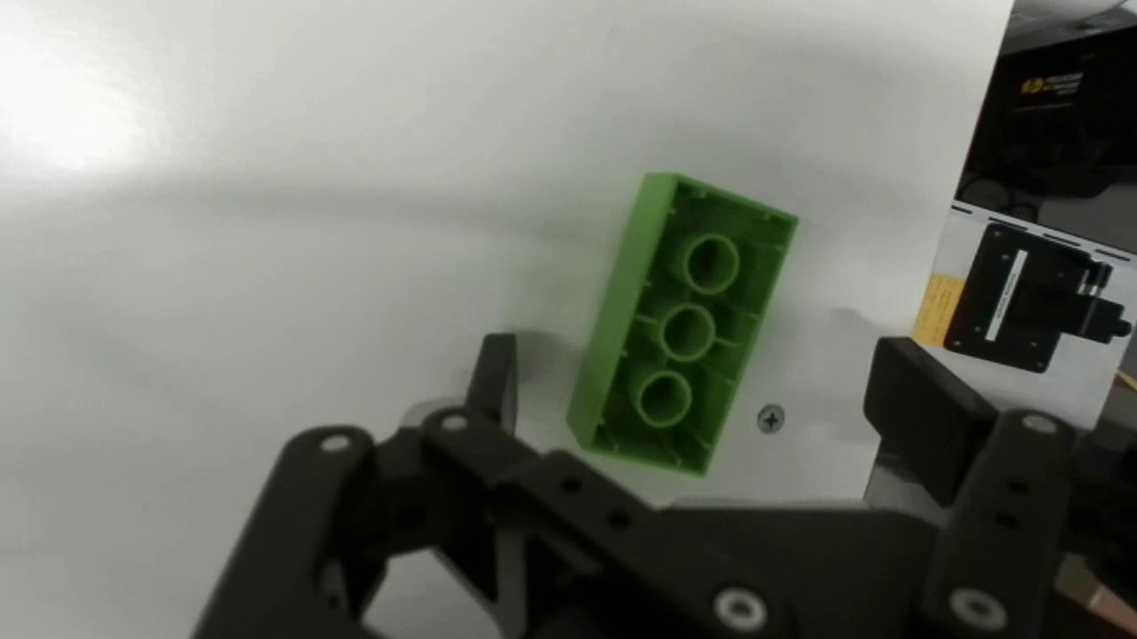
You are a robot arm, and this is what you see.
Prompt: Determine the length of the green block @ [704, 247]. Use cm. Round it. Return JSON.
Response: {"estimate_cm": 7}

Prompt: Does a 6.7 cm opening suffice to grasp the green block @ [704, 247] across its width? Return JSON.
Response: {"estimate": true}

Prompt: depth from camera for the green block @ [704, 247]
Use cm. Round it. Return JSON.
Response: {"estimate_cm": 16}

